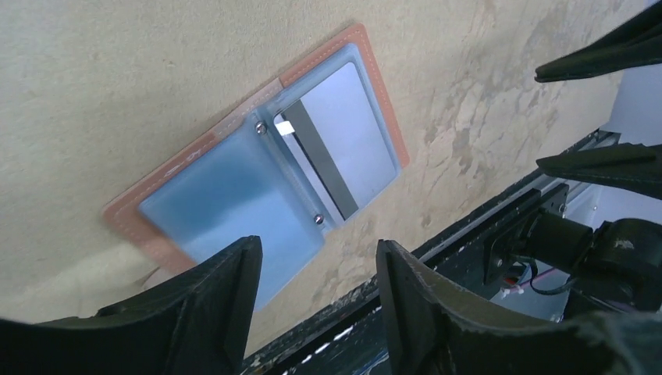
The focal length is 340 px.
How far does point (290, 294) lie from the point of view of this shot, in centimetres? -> 22.9
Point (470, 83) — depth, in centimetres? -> 27.3
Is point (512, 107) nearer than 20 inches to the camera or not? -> Yes.
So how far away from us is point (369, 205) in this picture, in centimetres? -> 24.8
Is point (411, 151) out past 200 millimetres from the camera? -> Yes.
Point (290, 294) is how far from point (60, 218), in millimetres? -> 138
